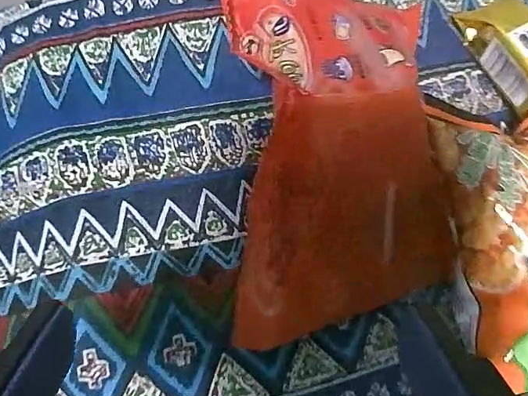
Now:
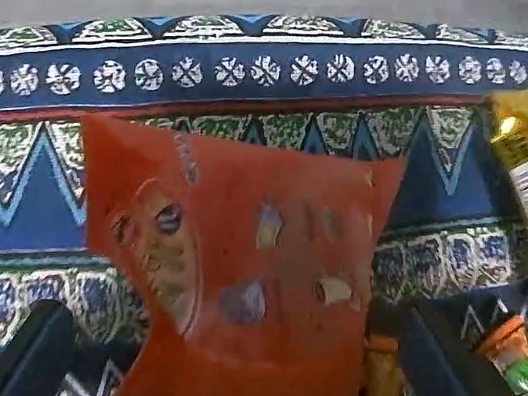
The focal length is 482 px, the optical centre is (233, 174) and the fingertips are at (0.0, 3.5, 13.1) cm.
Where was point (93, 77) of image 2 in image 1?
out of view
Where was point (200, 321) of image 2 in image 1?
[313, 79]
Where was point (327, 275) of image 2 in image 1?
[386, 48]
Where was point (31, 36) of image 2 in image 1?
out of view
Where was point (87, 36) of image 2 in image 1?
out of view
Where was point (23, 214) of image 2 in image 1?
[161, 87]
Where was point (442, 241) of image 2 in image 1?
[467, 76]
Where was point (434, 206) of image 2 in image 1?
[455, 52]
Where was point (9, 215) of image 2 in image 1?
[151, 88]
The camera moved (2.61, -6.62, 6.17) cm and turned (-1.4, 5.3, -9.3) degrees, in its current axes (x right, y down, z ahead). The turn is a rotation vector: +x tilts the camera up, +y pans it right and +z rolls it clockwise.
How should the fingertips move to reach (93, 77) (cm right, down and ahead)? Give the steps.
Match in image 1: out of view, so can't triangulate
Depth by eye ~ 16.1 cm
Right of the camera ~ -4.9 cm
Down from the camera ~ -3.4 cm
Offset = (right, down, depth) - fingertips = (-4.9, -3.4, 16.1) - (0.0, 3.5, 13.1) = (-4.9, -6.9, 3.0) cm
Between the fingers? no
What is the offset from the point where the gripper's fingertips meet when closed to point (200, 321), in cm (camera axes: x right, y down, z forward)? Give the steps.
Match in image 1: (313, 79)
Lens distortion: small
With the camera's turn undone = (313, 79) rotated by (1.4, -5.3, 9.3) degrees = (283, 79)
Parallax in y = 79 - 321 = -242 px
Pixels from centre = 79 - 174 = -95 px
Depth = (focal length * move down - pixels from centre * move ahead) / parallax = (482 * (-6.62) - (-95) * 6.17) / (-242) = (-3190.84 - (-586.15)) / (-242) = -2604.69 / (-242) = 10.8 cm
Right of the camera ~ -0.8 cm
Down from the camera ~ 3.4 cm
Offset = (right, down, depth) - fingertips = (-0.8, 3.4, 10.8) - (0.0, 3.5, 13.1) = (-0.8, -0.1, -2.3) cm
Between the fingers? yes
